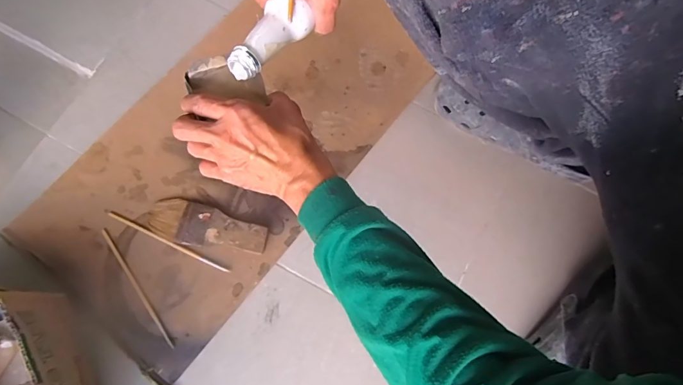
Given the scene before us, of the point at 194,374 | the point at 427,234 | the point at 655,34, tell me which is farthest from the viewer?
the point at 427,234

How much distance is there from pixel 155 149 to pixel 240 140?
9.92 inches

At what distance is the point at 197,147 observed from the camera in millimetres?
370

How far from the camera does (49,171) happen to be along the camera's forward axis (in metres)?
0.529

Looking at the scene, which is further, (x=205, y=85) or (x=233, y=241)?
(x=233, y=241)

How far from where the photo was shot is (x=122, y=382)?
476 millimetres

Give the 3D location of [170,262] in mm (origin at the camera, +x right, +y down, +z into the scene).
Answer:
(-221, 91, 505)

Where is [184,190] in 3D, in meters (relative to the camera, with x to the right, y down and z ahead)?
(-0.212, -0.003, 0.525)

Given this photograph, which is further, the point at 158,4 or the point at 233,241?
the point at 158,4

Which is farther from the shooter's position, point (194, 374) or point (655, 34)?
point (194, 374)

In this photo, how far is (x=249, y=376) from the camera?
0.487m

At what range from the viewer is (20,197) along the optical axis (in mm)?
515

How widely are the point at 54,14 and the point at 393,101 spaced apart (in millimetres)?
536

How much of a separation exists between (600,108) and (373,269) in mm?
214

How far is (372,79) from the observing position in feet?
1.920

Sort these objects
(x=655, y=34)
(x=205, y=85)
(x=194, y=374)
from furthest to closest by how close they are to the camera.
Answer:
(x=194, y=374) → (x=205, y=85) → (x=655, y=34)

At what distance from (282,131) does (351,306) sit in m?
0.162

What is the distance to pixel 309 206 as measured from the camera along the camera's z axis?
1.097 feet

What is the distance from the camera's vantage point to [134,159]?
529 millimetres

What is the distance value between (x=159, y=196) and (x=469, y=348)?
43.9cm

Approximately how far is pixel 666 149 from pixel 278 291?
42.4 centimetres

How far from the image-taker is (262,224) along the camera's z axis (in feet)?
1.727

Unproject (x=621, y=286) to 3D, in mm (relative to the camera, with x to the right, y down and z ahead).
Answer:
(246, 83, 360)
